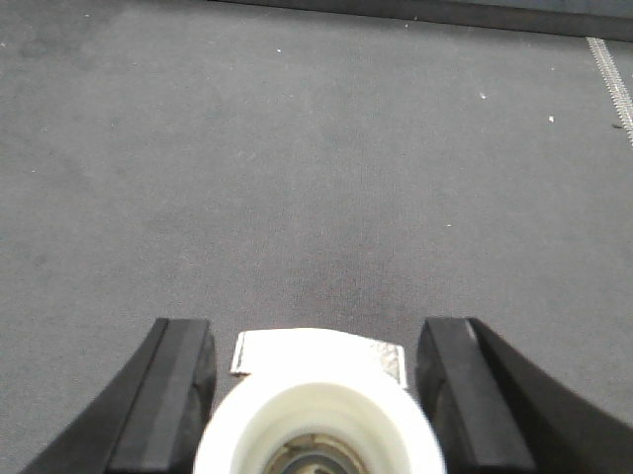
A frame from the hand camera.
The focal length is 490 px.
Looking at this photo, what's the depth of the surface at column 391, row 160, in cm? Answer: About 62.8 cm.
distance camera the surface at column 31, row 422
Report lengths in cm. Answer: About 40.3 cm.
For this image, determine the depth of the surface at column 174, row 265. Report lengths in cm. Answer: About 51.1 cm.
